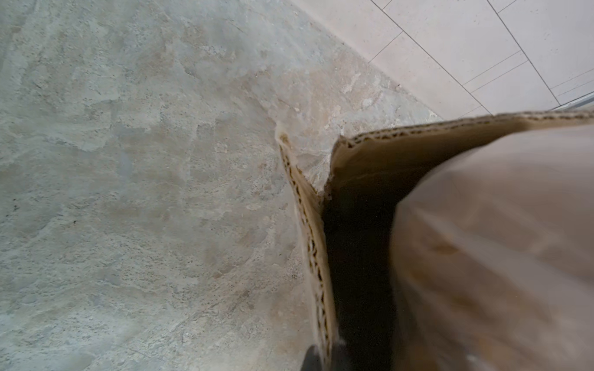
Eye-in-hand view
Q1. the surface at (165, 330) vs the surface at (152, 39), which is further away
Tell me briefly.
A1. The surface at (152, 39) is more distant.

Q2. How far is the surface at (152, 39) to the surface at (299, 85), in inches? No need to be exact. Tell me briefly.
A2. I get 7 in.

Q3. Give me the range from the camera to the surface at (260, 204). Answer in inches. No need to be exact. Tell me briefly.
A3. Around 13 in.

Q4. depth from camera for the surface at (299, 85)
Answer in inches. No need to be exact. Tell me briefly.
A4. Around 17 in.

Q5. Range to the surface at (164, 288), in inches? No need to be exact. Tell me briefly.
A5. Approximately 10 in.

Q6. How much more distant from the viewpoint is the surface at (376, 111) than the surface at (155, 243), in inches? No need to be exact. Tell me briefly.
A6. Looks like 10 in.

